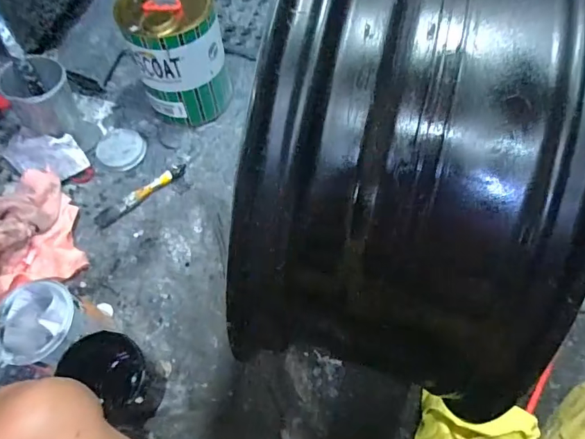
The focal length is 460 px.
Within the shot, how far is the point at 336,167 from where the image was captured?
0.33m

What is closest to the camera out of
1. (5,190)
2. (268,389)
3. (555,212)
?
(555,212)

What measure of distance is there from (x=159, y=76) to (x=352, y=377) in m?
0.58

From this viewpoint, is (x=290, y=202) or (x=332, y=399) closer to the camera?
(x=290, y=202)

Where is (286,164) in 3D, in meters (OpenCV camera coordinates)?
(-0.004, -0.039, 0.324)

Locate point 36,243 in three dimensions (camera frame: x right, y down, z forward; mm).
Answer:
(-416, 39, 743)

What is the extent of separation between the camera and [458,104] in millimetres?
312

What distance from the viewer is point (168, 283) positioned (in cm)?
73.6

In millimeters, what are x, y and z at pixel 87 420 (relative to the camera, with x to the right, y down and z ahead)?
(-136, 133, 304)

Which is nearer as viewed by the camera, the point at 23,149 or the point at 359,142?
the point at 359,142

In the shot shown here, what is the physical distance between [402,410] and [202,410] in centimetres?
28.3

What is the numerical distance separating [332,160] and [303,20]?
98 mm

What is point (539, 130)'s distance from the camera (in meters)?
0.30

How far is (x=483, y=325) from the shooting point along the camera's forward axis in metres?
0.34

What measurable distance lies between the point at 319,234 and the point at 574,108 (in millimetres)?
190

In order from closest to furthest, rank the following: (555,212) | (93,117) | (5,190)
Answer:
(555,212)
(5,190)
(93,117)

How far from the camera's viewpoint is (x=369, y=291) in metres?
0.36

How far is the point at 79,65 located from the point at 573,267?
0.90 m

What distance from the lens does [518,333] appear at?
0.33 meters

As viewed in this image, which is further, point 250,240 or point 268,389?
point 268,389

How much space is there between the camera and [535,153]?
0.963 feet

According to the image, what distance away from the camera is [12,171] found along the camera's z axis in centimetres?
83.4

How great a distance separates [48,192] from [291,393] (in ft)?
1.70
